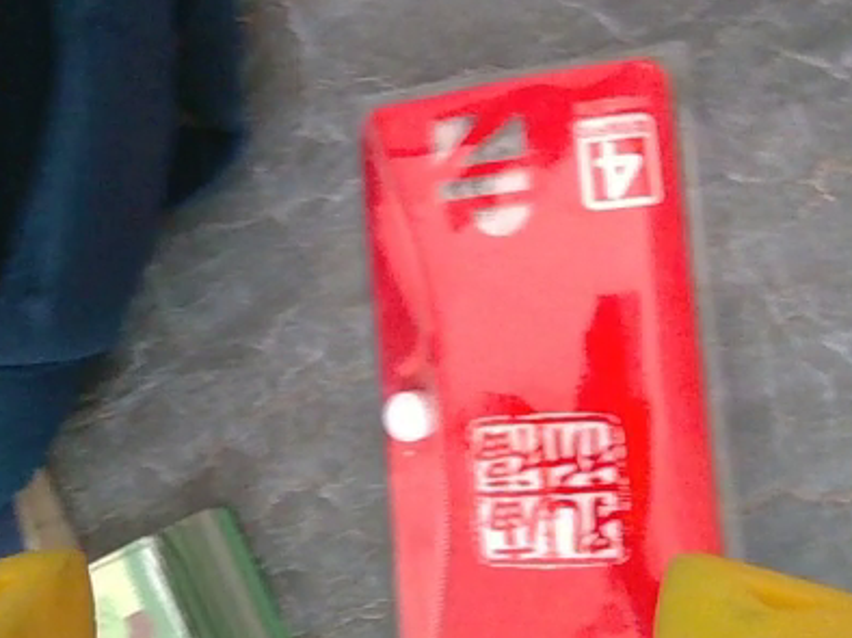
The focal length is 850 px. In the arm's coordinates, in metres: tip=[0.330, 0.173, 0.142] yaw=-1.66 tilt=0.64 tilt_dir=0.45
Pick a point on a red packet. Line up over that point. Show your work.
Red packet: pixel (539, 414)
Where the gripper would land: (551, 459)
Gap right in the picture ≈ -0.003 m
Gap up in the picture ≈ 0.011 m
Picture right, in the arm's axes = (cos(yaw), sin(yaw)) = (cos(-1.66), sin(-1.66)) = (-0.089, -0.996)
Picture up, in the arm's axes = (-sin(yaw), cos(yaw)) = (0.996, -0.089)
Move = gap right × picture right + gap up × picture up = -0.003 × (-0.089, -0.996) + 0.011 × (0.996, -0.089) = (0.011, 0.002) m
Target = tip + move = (0.330, 0.173) + (0.011, 0.002) = (0.341, 0.175) m
Length of the move = √(0.011² + 0.002²) = 0.011 m
Lined up before the move (within 0.02 m)? 0.011 < 0.02, so yes
